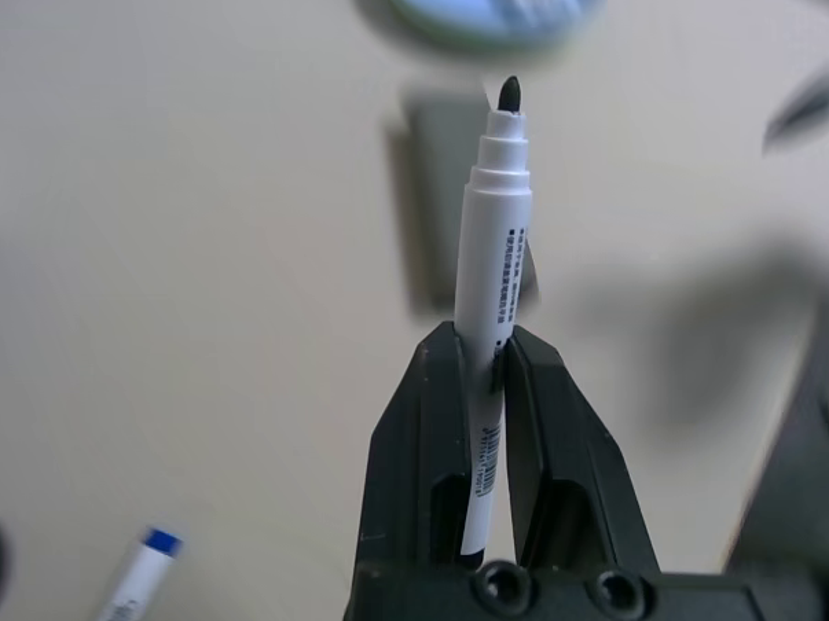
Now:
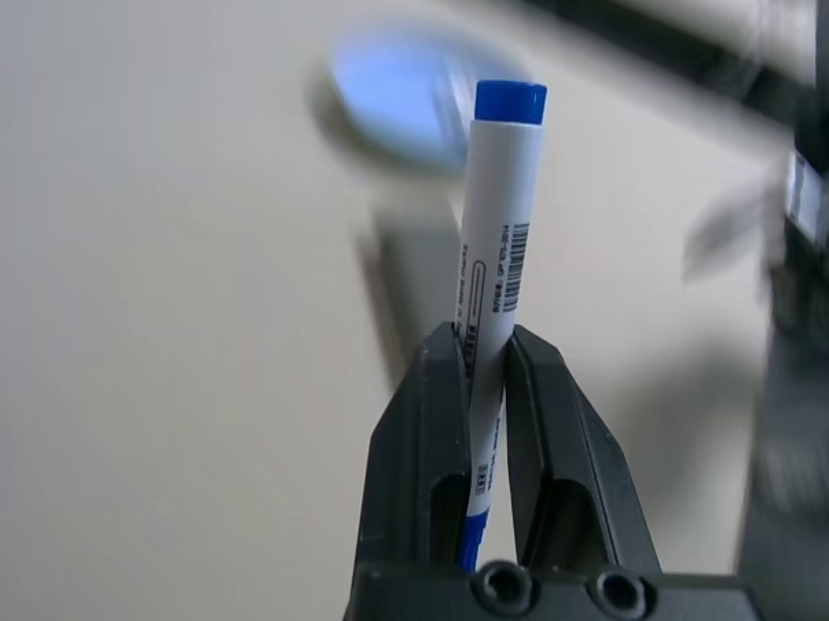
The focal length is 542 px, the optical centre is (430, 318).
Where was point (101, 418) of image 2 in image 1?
[123, 292]
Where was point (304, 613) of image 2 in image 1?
[295, 483]
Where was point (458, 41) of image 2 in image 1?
out of view
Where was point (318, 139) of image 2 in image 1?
[358, 28]
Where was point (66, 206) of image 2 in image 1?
[103, 93]
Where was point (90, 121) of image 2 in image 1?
[130, 9]
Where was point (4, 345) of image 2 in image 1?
[42, 221]
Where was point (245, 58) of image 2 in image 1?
out of view
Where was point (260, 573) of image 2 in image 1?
[257, 444]
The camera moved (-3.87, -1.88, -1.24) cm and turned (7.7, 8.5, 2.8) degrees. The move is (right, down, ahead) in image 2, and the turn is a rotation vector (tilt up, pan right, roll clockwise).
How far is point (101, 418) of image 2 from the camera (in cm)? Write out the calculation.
In image 1: (123, 292)
Lens distortion: small
Without the rotation = (123, 292) rotated by (-7.7, -8.5, -2.8) degrees = (5, 385)
Disparity in x = 5 − 101 = -96 px
Pixels from centre = 5 − 430 = -425 px
Depth = (focal length × move right − pixels from centre × move ahead) / disparity = (542 × (-3.87) − (-425) × (-1.24)) / (-96) = (-2097.54 − 527) / (-96) = -2624.54 / (-96) = 27.3 cm
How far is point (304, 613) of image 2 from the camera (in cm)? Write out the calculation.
In image 1: (295, 483)
Lens distortion: small
Without the rotation = (295, 483) rotated by (-7.7, -8.5, -2.8) degrees = (207, 587)
Disparity in x = 207 − 304 = -97 px
Pixels from centre = 207 − 430 = -223 px
Depth = (focal length × move right − pixels from centre × move ahead) / disparity = (542 × (-3.87) − (-223) × (-1.24)) / (-97) = (-2097.54 − 276.52) / (-97) = -2374.06 / (-97) = 24.5 cm
